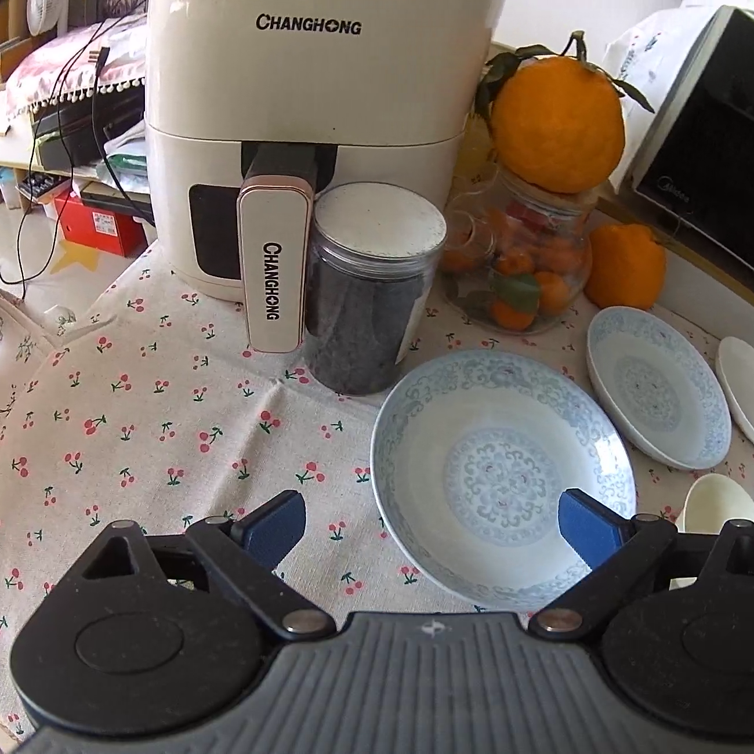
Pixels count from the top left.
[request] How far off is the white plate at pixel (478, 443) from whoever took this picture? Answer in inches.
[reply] 10.1
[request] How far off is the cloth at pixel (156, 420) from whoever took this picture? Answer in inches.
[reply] 8.1
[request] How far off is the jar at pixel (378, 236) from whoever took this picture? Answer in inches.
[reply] 7.1
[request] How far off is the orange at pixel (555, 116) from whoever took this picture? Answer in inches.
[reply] 7.7
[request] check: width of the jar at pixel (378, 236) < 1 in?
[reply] nope
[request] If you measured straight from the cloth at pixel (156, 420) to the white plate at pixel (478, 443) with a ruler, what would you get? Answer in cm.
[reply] 18.8
